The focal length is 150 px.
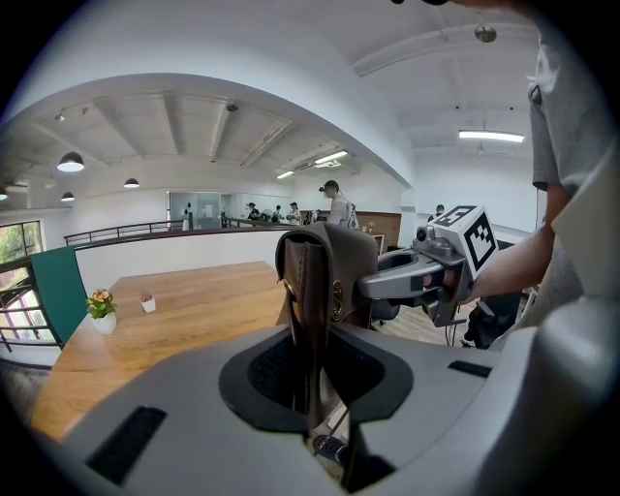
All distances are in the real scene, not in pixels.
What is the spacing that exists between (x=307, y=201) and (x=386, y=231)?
3454mm

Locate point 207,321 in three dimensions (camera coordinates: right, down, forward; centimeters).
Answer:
(-34.4, 24.9, 40.4)

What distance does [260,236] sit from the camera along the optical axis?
1.070 m

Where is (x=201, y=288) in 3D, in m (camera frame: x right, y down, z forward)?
(-0.526, 0.197, 0.599)

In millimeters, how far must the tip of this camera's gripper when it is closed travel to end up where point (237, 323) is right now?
447

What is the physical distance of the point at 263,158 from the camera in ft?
16.879

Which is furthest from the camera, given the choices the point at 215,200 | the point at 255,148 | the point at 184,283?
the point at 215,200

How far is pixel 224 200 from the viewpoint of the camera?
5784mm

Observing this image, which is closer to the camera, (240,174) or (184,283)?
(184,283)

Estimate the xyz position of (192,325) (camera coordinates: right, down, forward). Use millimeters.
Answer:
(-384, 254, 369)

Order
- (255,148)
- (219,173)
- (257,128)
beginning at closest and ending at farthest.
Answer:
(257,128)
(255,148)
(219,173)

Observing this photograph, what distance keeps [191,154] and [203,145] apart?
95.7 centimetres

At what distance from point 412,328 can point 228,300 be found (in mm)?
1852

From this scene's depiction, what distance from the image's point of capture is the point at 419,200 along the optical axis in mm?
3159

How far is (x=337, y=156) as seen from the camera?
11.787ft

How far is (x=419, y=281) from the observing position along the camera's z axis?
0.140 m

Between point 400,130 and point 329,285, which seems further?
point 400,130

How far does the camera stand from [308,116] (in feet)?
3.924

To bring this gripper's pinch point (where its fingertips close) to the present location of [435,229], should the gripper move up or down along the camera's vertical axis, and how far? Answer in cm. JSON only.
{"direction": "up", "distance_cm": 8.0}

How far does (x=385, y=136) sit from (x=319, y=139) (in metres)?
2.265

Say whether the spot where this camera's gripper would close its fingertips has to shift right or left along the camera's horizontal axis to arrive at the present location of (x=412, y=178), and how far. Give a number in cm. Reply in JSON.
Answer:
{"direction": "right", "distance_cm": 253.8}

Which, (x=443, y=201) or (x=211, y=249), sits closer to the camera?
(x=211, y=249)

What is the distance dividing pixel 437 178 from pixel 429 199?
1.825 feet

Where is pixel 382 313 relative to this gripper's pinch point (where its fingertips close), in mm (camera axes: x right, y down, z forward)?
(513, 422, 830)

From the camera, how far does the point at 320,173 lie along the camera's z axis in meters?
5.545

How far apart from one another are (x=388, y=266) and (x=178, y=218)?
303.55 inches

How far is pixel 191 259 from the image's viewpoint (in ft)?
2.602
